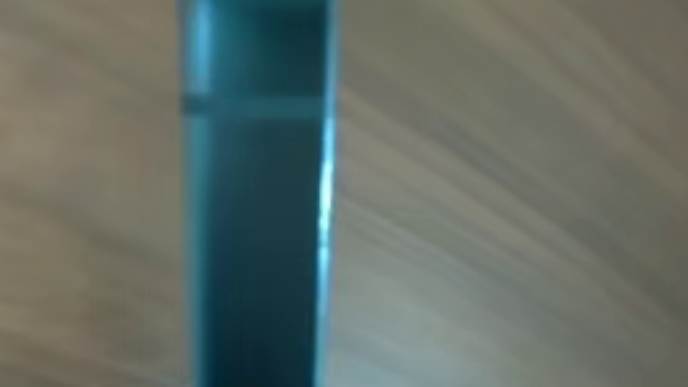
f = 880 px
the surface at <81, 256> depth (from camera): 313 millimeters
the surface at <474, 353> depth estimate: 430 millimeters
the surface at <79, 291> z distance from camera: 314 millimeters
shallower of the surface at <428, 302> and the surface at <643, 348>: The surface at <428, 302>
